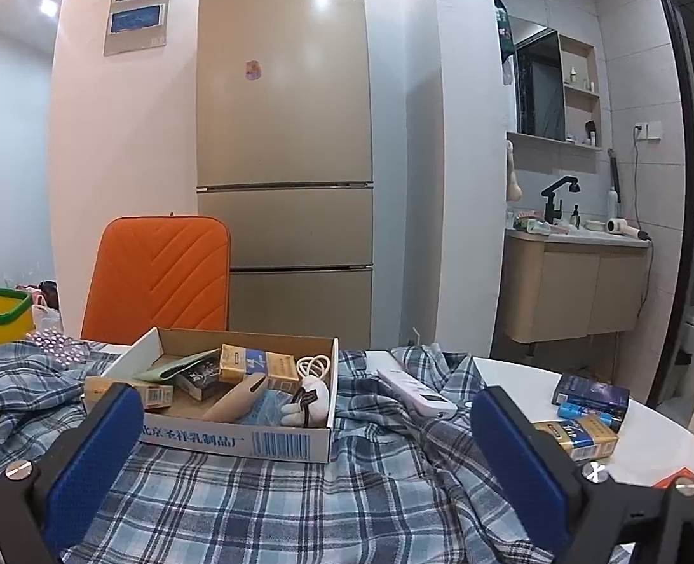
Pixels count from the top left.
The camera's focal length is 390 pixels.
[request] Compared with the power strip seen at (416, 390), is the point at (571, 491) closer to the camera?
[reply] Yep
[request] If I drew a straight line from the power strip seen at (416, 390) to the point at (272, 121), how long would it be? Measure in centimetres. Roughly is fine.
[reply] 93 cm or so.
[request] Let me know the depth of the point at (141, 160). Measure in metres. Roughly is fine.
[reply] Depth: 1.49 m.
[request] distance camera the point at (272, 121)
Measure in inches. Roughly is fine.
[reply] The depth is 41 in.
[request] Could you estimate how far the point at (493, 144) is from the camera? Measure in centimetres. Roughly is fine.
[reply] Close to 122 cm.
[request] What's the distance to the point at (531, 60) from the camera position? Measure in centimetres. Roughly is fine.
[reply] Maybe 153 cm.
